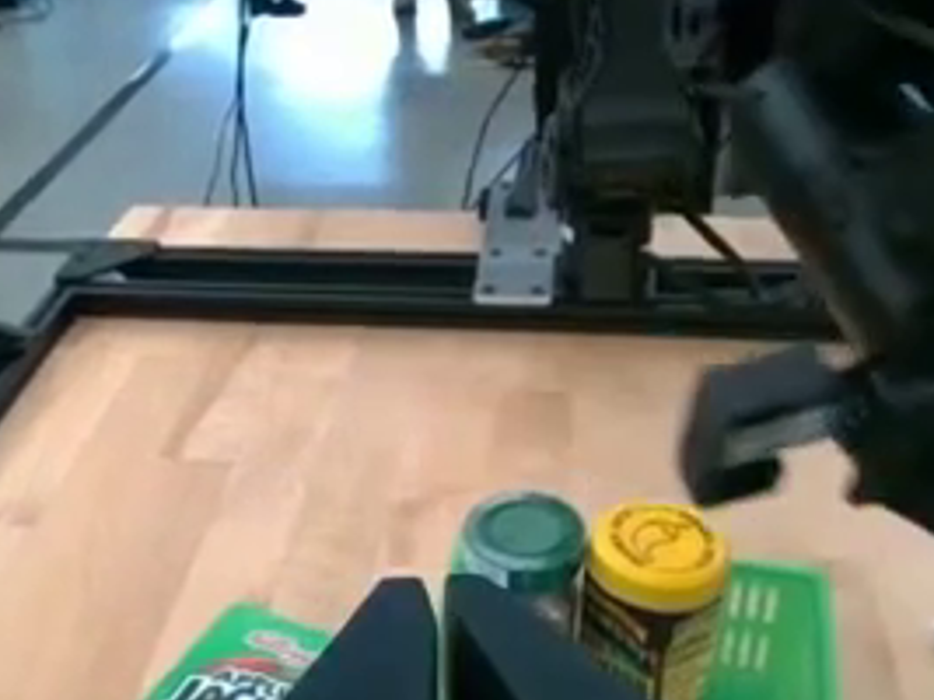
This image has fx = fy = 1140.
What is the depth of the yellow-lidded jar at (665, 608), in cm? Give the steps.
Actual span ≈ 4.8 cm
Edge pixels: (582, 595), (720, 618)
Span in the image = √((720 − 582)² + (618 − 595)²) = 140 px
Depth = focal length × actual span / span in the image = 1140 × 4.8 / 140 = 39.1 cm
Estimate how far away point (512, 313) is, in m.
0.738
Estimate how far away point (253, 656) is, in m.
0.463
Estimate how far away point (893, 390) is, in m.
0.297
